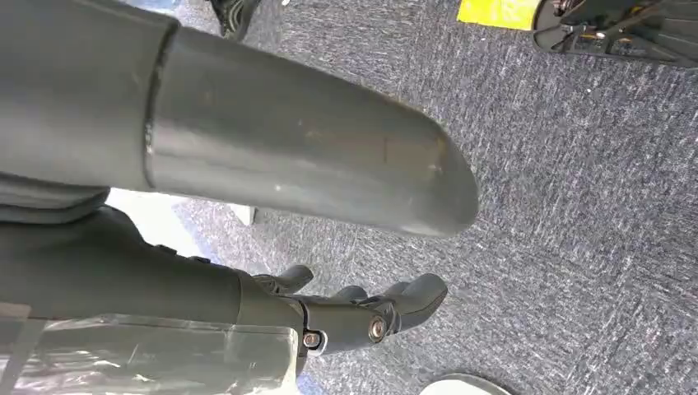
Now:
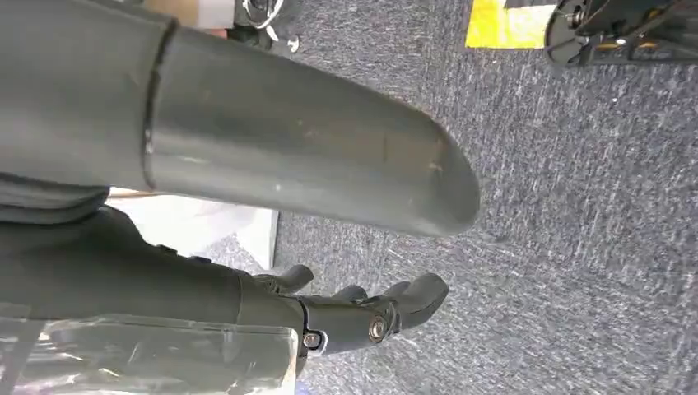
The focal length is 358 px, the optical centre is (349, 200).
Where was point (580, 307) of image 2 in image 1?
[533, 280]
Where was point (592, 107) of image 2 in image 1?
[568, 95]
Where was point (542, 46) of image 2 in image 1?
[530, 29]
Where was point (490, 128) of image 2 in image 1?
[471, 106]
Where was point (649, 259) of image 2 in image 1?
[597, 242]
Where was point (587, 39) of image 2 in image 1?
[571, 28]
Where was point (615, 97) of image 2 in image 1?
[589, 88]
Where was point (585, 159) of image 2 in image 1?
[555, 145]
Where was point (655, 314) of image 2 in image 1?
[595, 291]
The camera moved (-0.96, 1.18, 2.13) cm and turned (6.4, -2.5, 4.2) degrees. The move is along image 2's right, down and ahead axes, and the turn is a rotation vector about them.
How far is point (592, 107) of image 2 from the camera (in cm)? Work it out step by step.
Match in image 1: (568, 95)
Lens distortion: small
Without the rotation = (568, 95) rotated by (-6.4, 2.5, -4.2) degrees = (576, 119)
Parallax in x = 576 − 592 = -16 px
Pixels from centre = 576 − 349 = 227 px
Depth = (focal length × move right − pixels from centre × move ahead) / parallax = (358 × (-0.96) − 227 × 2.13) / (-16) = (-343.68 − 483.51) / (-16) = -827.19 / (-16) = 51.7 cm
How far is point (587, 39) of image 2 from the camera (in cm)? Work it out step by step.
Match in image 1: (571, 28)
Lens distortion: small
Without the rotation = (571, 28) rotated by (-6.4, 2.5, -4.2) degrees = (570, 55)
Parallax in x = 570 − 587 = -17 px
Pixels from centre = 570 − 349 = 221 px
Depth = (focal length × move right − pixels from centre × move ahead) / parallax = (358 × (-0.96) − 221 × 2.13) / (-17) = (-343.68 − 470.73) / (-17) = -814.41 / (-17) = 47.9 cm
